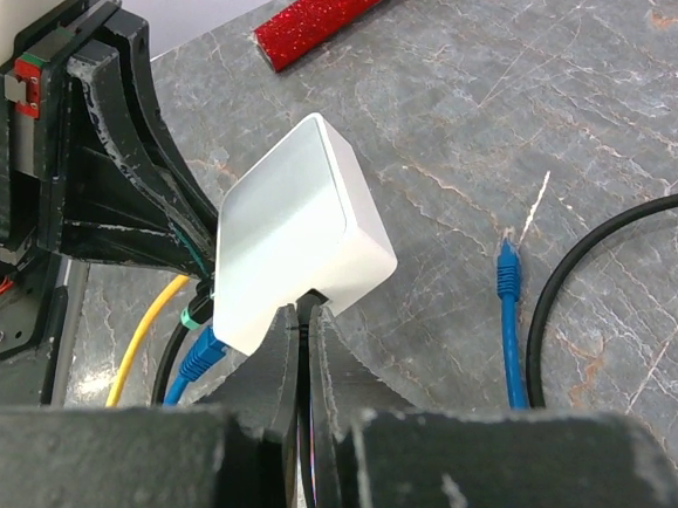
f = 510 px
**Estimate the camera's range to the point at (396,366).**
Estimated at 26.1 cm.

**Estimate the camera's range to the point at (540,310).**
Estimated at 24.8 cm.

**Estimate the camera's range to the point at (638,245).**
Estimated at 25.4 cm.

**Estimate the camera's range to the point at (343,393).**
Estimated at 8.2 cm.

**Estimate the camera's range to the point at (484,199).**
Estimated at 29.9 cm.

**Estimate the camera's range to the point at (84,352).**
Estimated at 34.3 cm.

